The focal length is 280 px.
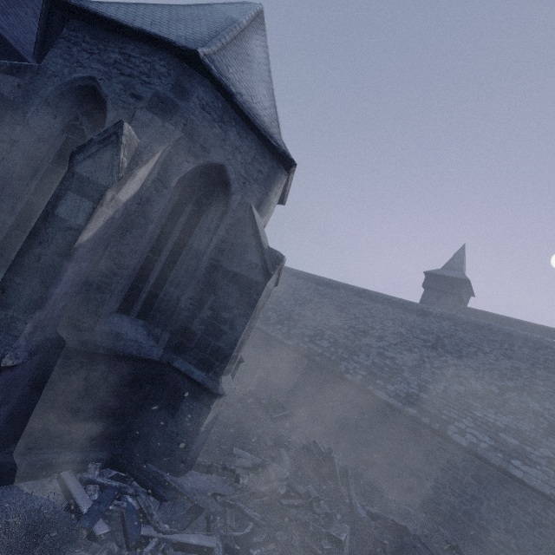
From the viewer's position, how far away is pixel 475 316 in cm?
2705

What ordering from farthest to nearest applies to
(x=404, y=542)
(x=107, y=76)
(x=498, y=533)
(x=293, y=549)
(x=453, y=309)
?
1. (x=453, y=309)
2. (x=498, y=533)
3. (x=404, y=542)
4. (x=293, y=549)
5. (x=107, y=76)

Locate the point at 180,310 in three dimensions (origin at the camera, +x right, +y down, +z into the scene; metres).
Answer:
(-2.05, 0.69, 5.88)

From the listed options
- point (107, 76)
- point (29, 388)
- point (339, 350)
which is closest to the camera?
point (29, 388)

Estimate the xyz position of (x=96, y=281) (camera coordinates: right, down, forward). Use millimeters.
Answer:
(-2970, 64, 4559)

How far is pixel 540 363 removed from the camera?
42.7 feet

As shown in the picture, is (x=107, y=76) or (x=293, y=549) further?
(x=293, y=549)

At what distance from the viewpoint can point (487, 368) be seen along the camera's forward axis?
13.0m

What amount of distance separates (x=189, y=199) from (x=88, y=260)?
2.37m

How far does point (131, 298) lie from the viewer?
5.53 meters

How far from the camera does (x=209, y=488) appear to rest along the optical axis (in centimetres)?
540

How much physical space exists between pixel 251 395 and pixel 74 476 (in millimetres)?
8630

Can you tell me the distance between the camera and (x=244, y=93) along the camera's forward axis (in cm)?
593

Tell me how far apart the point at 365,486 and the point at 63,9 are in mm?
14223

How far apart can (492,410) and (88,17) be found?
54.4ft

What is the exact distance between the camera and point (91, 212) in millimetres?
3586

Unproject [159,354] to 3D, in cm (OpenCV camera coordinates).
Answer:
(-245, 159, 574)

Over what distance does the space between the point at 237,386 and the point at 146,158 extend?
1078cm

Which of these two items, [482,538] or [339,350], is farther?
[339,350]

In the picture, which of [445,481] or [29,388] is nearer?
[29,388]

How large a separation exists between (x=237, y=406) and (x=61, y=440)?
718 cm

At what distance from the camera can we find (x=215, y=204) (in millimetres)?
6102

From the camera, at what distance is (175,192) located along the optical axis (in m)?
5.39
